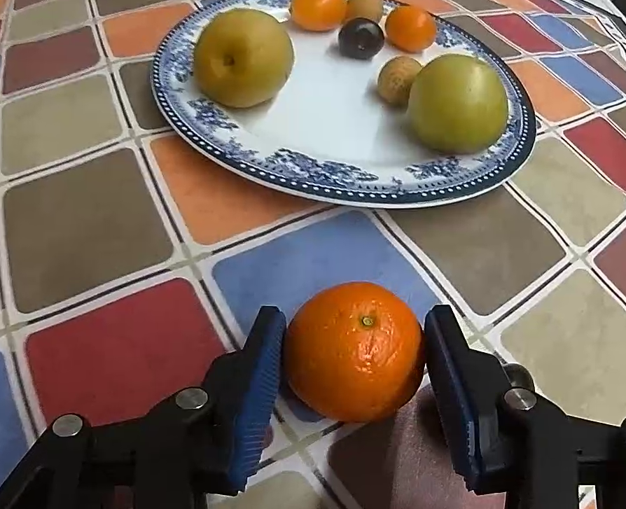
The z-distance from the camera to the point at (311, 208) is 17.3 centimeters.
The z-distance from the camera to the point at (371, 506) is 11.1 centimeters.
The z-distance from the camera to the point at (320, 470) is 11.7 centimeters.
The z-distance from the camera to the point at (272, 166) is 16.7 centimeters.
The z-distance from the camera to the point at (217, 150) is 16.6 centimeters.
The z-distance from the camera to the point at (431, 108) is 17.6 centimeters.
